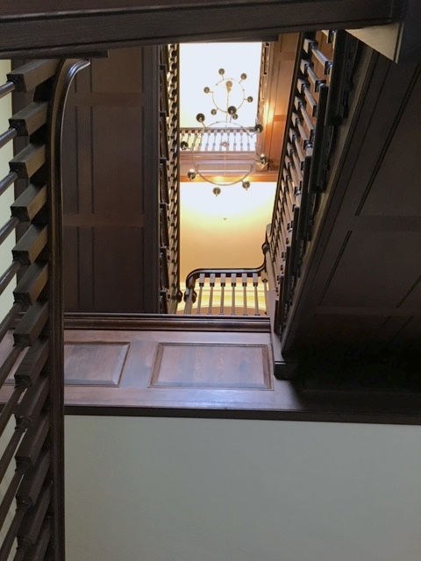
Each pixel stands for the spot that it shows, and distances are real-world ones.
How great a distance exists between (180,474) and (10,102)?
2852mm

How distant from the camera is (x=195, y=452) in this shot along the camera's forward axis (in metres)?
3.22

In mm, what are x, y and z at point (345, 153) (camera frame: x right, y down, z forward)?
(377, -355, 1550)

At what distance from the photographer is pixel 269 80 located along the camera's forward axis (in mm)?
5785

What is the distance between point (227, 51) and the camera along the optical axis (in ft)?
31.2

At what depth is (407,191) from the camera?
1.67m

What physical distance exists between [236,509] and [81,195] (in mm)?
2666

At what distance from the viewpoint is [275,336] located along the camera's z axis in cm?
350

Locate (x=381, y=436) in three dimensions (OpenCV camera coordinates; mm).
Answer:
(975, 891, 3148)

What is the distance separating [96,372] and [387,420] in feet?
5.73

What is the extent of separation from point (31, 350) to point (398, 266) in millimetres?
1407

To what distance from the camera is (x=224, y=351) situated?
3.60m

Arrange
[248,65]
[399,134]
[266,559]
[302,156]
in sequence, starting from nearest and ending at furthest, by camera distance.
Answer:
[399,134]
[302,156]
[266,559]
[248,65]

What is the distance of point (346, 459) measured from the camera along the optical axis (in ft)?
10.5

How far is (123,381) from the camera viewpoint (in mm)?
3344

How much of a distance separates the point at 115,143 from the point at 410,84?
3.37 metres

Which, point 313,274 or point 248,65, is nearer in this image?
point 313,274

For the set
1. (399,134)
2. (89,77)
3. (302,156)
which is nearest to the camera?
(399,134)

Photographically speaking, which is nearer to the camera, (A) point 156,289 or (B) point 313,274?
(B) point 313,274

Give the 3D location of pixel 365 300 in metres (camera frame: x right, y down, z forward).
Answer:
(0.70, 0.09, 2.52)

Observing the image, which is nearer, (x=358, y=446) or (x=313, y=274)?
(x=313, y=274)

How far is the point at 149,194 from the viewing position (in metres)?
4.46

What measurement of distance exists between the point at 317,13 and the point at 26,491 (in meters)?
1.72
